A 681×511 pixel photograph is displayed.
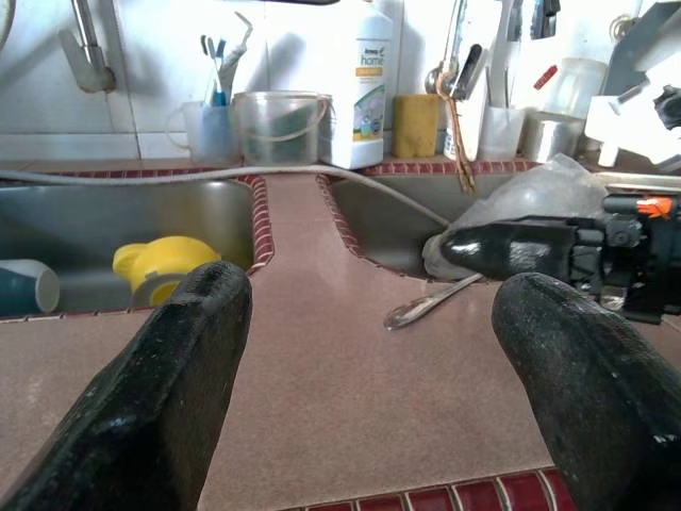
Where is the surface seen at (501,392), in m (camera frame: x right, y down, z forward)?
(0.081, 0.072, 0.216)

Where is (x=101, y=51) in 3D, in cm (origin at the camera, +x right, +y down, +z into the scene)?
(-30.5, -25.3, 54.1)

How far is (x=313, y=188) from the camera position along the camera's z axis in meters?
0.513

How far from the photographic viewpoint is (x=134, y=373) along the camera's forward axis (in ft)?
0.202

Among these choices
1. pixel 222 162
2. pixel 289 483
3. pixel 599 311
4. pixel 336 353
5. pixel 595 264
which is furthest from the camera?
pixel 222 162

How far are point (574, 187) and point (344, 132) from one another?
306 mm

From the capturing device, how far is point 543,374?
0.082m

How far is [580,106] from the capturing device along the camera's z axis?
0.641 m

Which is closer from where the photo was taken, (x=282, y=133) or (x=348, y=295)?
(x=348, y=295)

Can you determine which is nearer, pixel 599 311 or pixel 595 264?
pixel 599 311

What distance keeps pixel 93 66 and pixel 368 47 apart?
0.334 m

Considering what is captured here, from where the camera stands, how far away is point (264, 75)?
608 mm

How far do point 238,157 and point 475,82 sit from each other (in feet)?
1.129

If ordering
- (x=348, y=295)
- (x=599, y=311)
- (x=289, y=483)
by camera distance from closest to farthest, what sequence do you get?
(x=599, y=311), (x=289, y=483), (x=348, y=295)

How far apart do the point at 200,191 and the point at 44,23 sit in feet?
0.902

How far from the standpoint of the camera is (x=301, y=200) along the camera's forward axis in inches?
18.67

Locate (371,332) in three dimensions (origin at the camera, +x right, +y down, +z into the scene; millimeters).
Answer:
(18, 49, 260)

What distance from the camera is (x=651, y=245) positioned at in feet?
0.631

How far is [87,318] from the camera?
268 millimetres

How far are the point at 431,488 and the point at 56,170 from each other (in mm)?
597

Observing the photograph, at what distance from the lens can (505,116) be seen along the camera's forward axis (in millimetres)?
633

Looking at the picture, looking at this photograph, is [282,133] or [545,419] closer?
[545,419]
